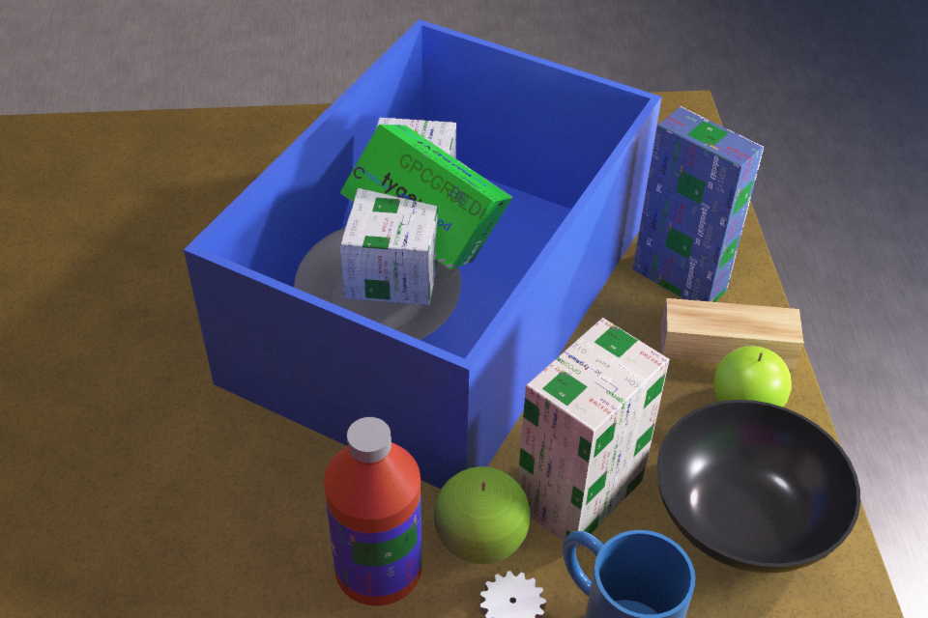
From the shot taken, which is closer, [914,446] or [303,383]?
[303,383]

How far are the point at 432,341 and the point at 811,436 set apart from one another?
350mm

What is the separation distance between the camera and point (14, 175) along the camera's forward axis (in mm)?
1256

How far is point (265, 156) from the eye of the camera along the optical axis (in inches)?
50.53

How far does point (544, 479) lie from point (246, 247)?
327 millimetres

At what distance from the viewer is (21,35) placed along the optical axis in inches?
99.04

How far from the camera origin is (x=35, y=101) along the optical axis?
235.7 centimetres

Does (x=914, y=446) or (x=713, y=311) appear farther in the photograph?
(x=914, y=446)

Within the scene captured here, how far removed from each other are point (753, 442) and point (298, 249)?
449mm

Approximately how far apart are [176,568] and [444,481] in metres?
0.226

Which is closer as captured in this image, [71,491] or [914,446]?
[71,491]

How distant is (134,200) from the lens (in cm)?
123.1

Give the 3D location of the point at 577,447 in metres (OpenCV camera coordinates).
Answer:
(0.083, 0.102, 0.859)

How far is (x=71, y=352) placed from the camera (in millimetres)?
1086

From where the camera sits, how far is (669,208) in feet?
3.565

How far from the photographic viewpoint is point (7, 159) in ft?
4.178

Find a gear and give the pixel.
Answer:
[512,598]

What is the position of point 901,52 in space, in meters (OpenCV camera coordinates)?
(0.943, -0.553, 2.522)
